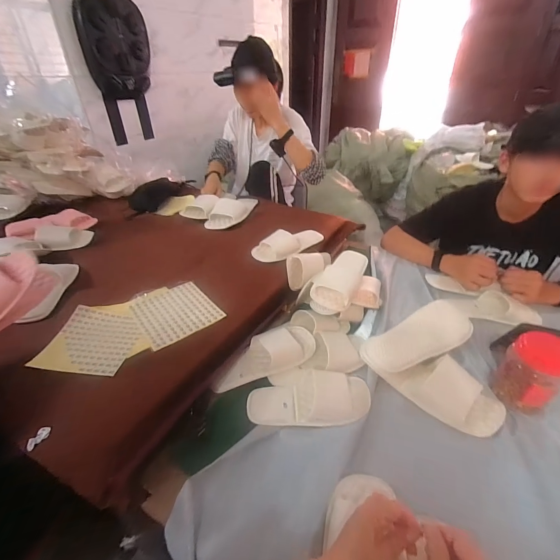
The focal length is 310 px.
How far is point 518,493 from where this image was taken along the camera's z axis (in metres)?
0.463

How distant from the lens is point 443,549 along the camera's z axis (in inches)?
13.65

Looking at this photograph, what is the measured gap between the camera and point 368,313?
0.790m

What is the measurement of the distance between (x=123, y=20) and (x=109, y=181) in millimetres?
1398

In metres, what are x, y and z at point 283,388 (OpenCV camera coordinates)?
(0.007, 0.216, 0.614)

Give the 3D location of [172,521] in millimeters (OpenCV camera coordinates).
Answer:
(-154, 346, 443)

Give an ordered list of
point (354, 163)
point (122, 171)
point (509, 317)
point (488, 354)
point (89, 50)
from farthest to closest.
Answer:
1. point (354, 163)
2. point (89, 50)
3. point (122, 171)
4. point (509, 317)
5. point (488, 354)

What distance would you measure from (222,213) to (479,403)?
0.851m

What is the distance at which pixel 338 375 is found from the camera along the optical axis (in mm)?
586

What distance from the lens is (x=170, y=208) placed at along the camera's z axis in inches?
44.42

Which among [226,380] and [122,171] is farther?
[122,171]

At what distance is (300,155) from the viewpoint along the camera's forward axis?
1174 millimetres

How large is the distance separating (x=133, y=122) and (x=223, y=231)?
1.686 m

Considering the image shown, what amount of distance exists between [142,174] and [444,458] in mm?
1459

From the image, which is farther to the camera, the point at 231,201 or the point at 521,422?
the point at 231,201

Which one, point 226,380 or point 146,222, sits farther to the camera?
point 146,222

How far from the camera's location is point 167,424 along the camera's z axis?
1.694ft

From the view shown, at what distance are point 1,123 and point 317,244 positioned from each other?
1155mm

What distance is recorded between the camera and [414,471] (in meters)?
0.501

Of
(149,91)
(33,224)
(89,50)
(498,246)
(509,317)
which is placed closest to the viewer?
(509,317)

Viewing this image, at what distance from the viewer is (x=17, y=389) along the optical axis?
1.933ft

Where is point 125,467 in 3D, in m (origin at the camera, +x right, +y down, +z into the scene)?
(-0.222, 0.269, 0.443)

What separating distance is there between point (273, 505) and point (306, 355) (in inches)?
10.82
